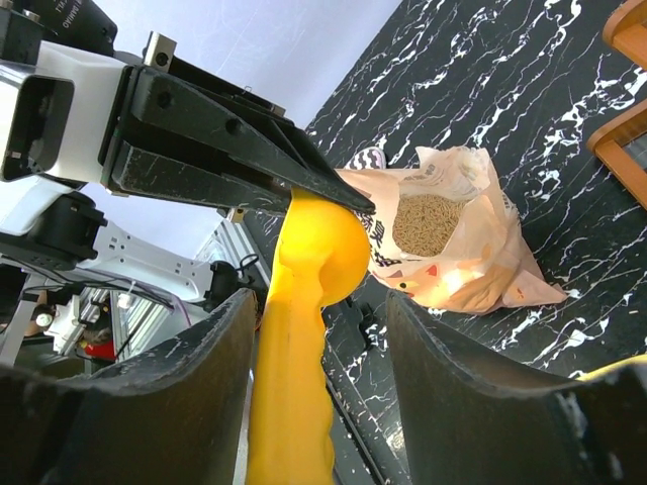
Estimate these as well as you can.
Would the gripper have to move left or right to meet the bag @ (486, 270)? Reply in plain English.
Right, I think.
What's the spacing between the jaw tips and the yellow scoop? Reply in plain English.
Around 3.6cm, I'd say.
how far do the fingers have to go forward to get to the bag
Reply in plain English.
14.8cm forward.
